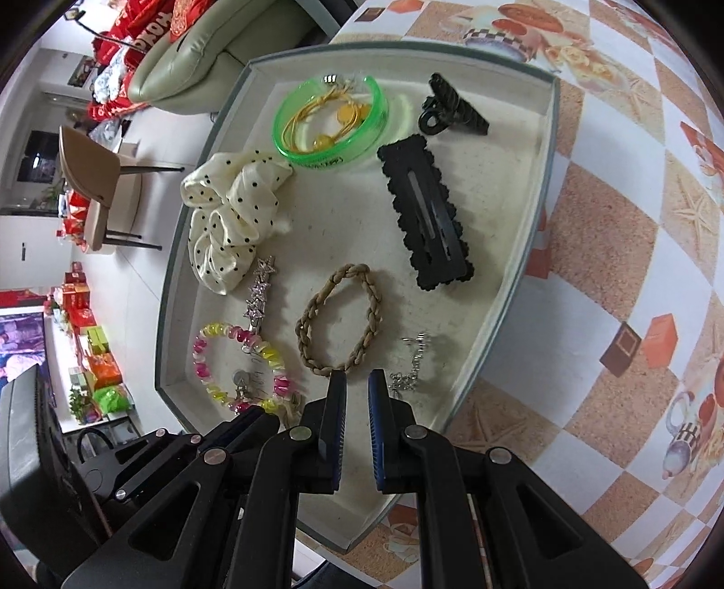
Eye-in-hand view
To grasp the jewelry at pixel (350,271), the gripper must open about 4.1 centimeters.
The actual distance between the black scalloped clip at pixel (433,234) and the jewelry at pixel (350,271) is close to 4.6 centimeters.
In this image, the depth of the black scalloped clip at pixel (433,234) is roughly 12.6 centimeters.
